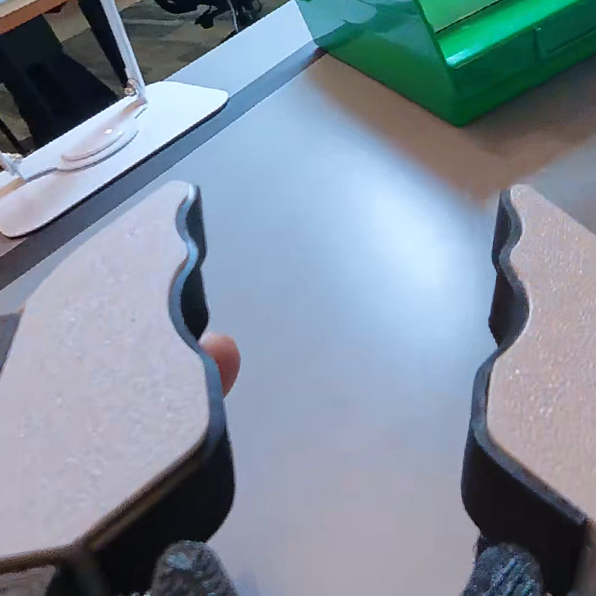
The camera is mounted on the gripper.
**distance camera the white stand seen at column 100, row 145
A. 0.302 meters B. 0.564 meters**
B.

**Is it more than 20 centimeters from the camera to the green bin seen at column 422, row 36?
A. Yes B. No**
A.

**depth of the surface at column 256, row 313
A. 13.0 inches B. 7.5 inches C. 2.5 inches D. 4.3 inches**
A.

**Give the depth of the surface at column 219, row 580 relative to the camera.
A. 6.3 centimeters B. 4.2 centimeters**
A.

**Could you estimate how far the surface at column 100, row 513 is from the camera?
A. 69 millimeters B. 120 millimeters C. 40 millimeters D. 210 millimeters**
A.

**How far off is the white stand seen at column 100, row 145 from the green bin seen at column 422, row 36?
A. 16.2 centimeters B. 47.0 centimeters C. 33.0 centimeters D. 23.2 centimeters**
C.

